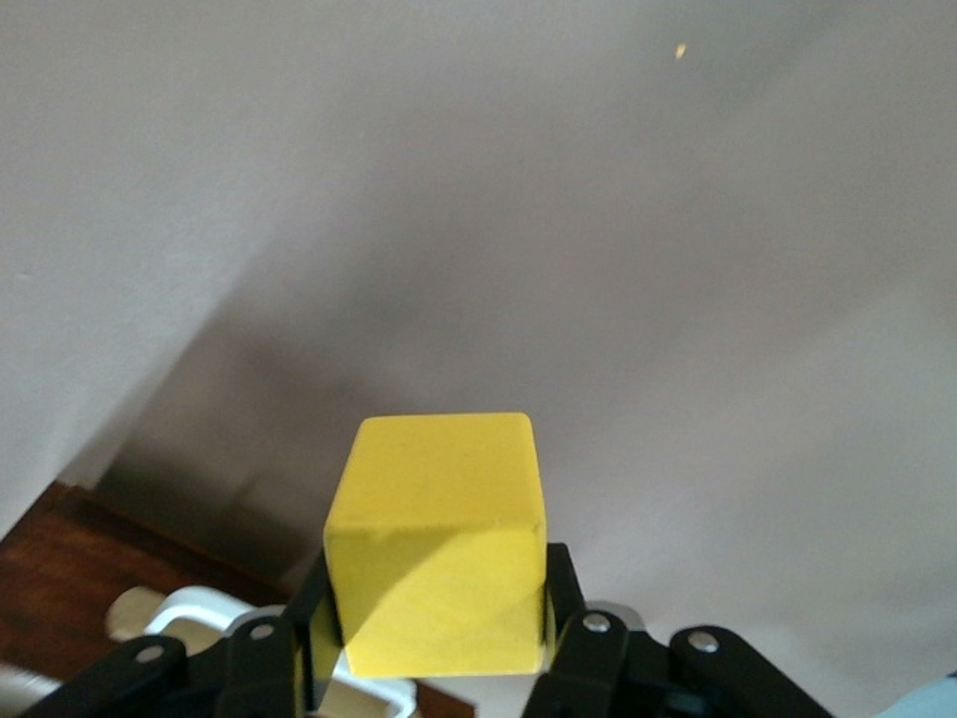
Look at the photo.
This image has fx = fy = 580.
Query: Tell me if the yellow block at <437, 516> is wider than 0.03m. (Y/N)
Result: Y.
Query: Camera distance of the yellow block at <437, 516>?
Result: About 0.129m.
